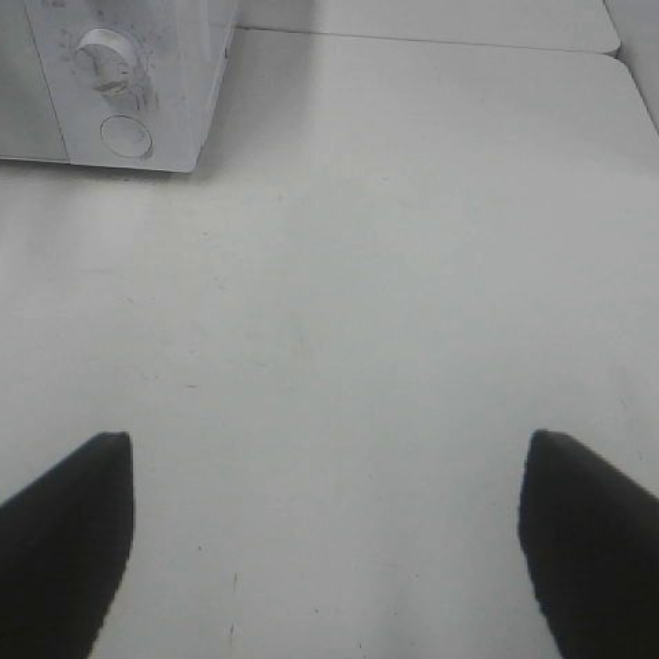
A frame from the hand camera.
Straight-line distance, gripper fingertips to the round button at (125, 133)? Reply in plain English. 16.7 inches, roughly.
Straight-line distance, gripper fingertips to the power knob? Reply in plain English. 15.0 inches, roughly.
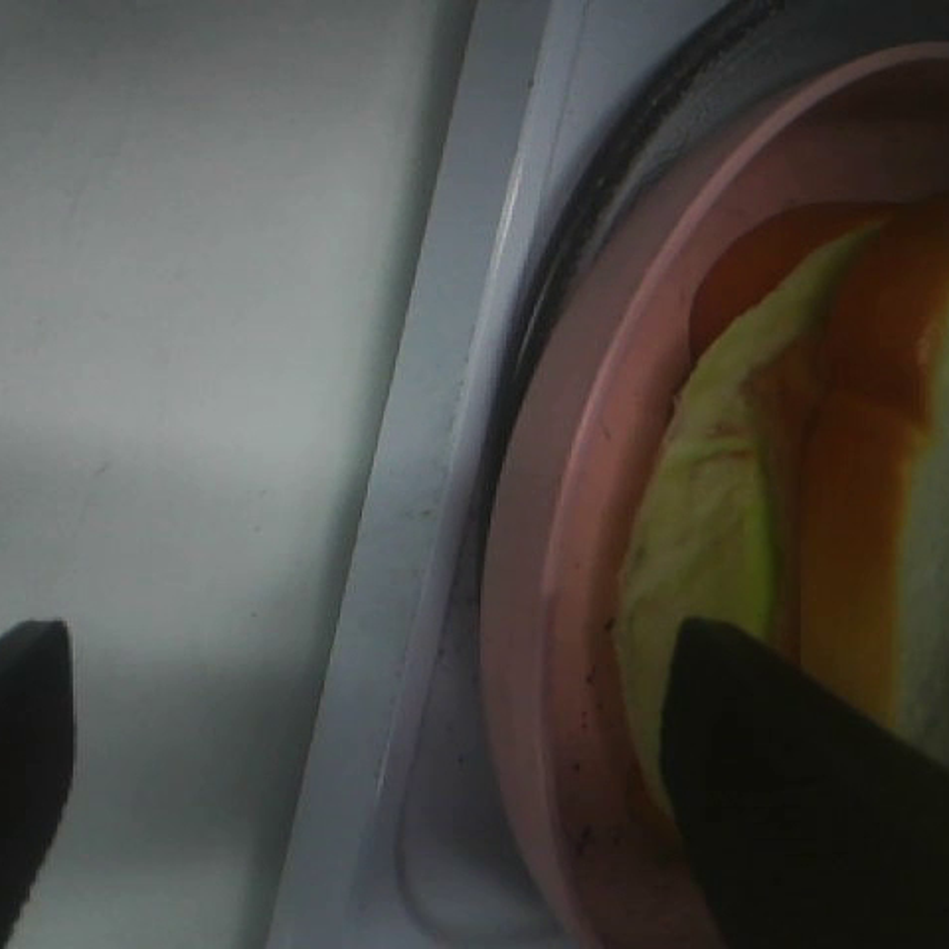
Straight-line distance, gripper fingertips to the pink plate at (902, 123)? Reply in plain English. 7.2 inches, roughly.
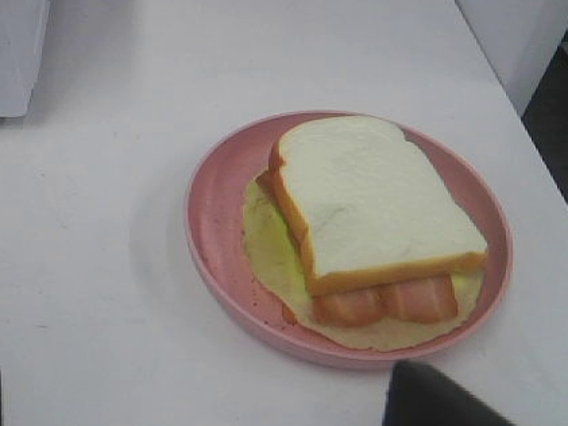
Straight-line distance, gripper fingertips to the sandwich? Reply in plain English. 11.6 inches, roughly.
